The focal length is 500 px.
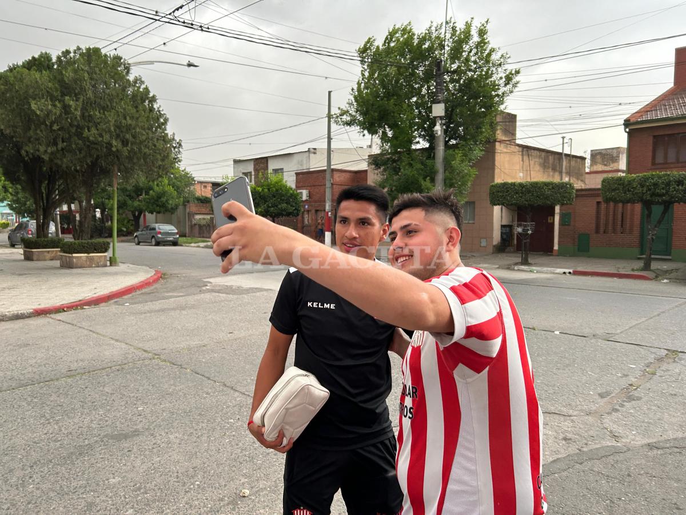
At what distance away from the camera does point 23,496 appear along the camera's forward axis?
303 centimetres

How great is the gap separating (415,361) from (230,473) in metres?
2.30

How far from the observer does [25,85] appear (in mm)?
14953

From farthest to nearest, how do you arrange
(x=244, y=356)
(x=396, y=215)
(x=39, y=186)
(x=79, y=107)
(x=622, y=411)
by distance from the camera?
(x=39, y=186) → (x=79, y=107) → (x=244, y=356) → (x=622, y=411) → (x=396, y=215)

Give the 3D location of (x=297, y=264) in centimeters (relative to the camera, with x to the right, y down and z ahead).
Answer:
(-9, 1, 103)

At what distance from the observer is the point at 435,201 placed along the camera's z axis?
1.63m

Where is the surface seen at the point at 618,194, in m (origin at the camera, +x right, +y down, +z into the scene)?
(9.60, -2.18, 17.42)

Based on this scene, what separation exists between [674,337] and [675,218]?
15566mm

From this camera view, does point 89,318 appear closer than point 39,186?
Yes

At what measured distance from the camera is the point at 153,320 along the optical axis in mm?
8469

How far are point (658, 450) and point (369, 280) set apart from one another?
381 cm

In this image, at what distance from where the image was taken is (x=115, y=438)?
12.5ft

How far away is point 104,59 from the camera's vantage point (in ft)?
51.8

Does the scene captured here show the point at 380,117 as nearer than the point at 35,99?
No

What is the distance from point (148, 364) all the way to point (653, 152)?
22.6 metres

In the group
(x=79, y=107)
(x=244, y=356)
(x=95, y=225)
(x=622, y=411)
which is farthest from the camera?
(x=95, y=225)

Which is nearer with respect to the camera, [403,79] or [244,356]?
[244,356]

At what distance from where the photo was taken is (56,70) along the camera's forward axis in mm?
15578

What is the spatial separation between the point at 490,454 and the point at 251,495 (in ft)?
6.99

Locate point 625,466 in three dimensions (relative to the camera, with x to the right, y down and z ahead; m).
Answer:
(1.98, 1.46, 3.50)

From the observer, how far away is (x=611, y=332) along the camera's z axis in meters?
7.50

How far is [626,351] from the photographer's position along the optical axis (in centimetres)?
642

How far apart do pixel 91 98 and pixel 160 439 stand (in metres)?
14.4
